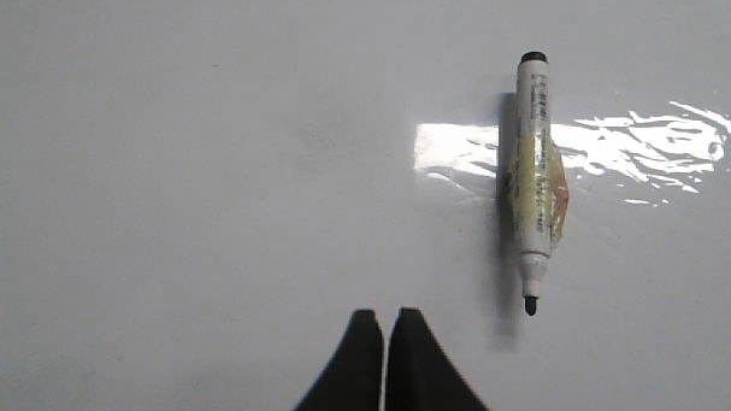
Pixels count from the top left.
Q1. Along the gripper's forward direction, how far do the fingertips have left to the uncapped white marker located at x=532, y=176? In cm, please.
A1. 14.7 centimetres

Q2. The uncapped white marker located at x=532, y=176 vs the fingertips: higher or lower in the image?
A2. higher

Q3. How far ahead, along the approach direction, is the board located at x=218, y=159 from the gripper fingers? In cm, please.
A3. 17.8 centimetres

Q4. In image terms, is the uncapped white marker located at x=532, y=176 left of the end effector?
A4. no

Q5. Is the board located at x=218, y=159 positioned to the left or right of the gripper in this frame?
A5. left

